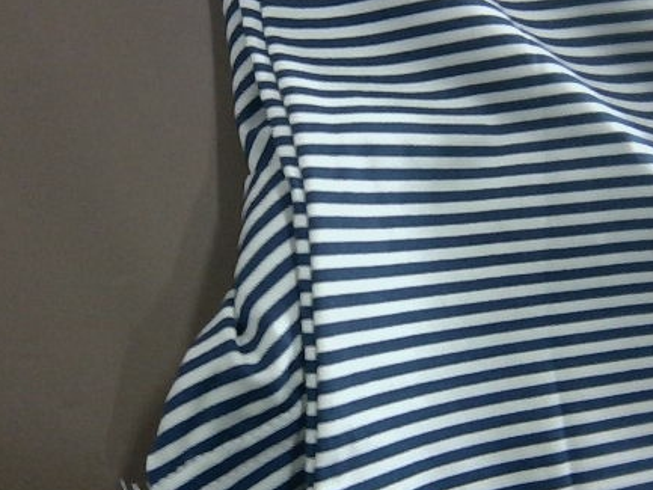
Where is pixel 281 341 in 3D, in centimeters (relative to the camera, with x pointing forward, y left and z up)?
(17.3, 1.1, -2.4)

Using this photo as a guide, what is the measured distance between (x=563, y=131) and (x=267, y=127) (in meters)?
0.090

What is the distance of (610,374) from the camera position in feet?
0.682

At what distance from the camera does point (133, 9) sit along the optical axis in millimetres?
198

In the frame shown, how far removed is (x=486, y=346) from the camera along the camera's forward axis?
0.201 metres

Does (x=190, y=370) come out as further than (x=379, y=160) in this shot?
No

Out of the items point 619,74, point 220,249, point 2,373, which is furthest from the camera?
point 619,74

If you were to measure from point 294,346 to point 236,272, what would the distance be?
2.7 cm

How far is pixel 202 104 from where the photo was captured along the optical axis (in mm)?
197

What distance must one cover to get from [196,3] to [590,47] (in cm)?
12.5

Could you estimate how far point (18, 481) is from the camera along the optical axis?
0.164m

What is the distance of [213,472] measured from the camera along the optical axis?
0.556ft

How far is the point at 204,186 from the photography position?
19.2 centimetres

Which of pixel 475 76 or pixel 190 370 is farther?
pixel 475 76

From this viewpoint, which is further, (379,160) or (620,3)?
(620,3)

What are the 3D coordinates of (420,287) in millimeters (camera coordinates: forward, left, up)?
(196, -26, -12)

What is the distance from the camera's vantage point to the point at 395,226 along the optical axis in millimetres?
197

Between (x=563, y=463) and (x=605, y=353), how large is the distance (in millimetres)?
35

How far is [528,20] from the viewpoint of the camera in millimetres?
228

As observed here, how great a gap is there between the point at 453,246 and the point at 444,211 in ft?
0.034

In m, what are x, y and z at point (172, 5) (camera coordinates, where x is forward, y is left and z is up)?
(0.202, 0.044, 0.069)

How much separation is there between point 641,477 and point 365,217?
4.28 inches

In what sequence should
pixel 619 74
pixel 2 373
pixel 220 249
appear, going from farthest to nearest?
pixel 619 74 → pixel 220 249 → pixel 2 373
